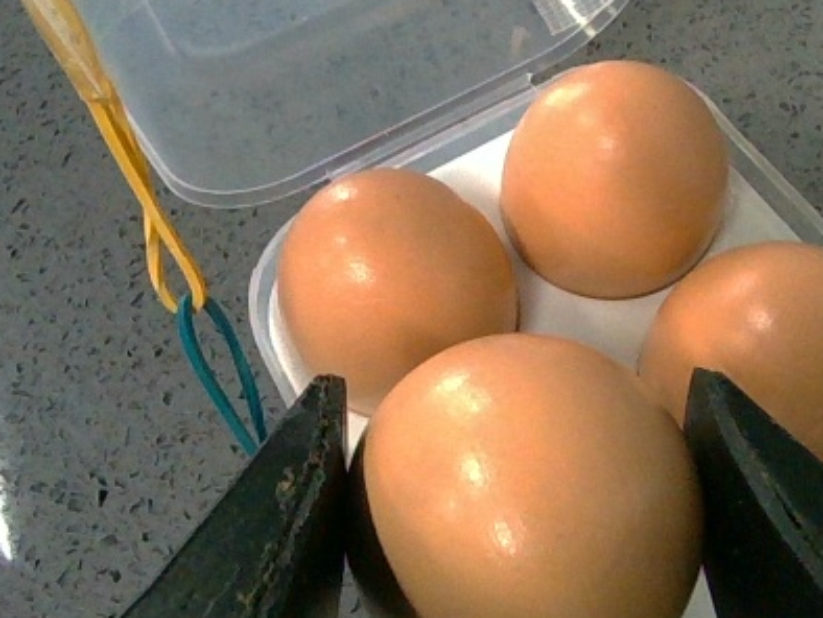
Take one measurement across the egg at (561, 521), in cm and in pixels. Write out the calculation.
Real size ~ 3.5 cm
Edges: (356, 508), (700, 530)
Size in the image = sqrt((700 - 356)**2 + (530 - 508)**2) = 345 px
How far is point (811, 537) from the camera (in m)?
0.071
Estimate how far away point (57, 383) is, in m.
0.190
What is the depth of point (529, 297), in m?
0.157
